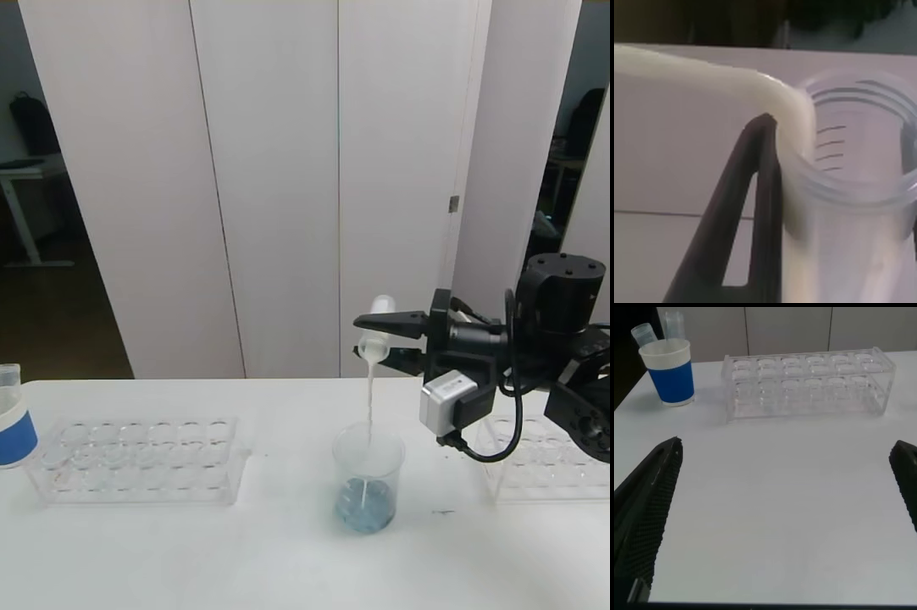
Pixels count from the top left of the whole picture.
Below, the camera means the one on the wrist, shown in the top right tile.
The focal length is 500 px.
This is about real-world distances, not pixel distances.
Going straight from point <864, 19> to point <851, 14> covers 0.1 m.
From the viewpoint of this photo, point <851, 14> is 4.0 m away.
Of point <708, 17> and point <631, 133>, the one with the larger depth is point <708, 17>.
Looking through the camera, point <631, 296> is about 1.1 m away.
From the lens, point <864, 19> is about 4.0 m away.
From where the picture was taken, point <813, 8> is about 4.0 m away.
